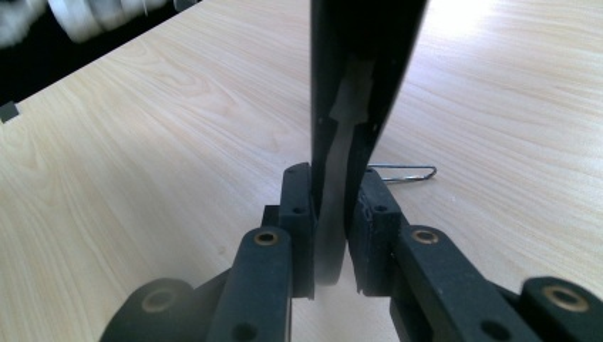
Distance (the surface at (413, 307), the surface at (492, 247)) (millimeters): 144
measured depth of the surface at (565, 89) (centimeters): 24.8
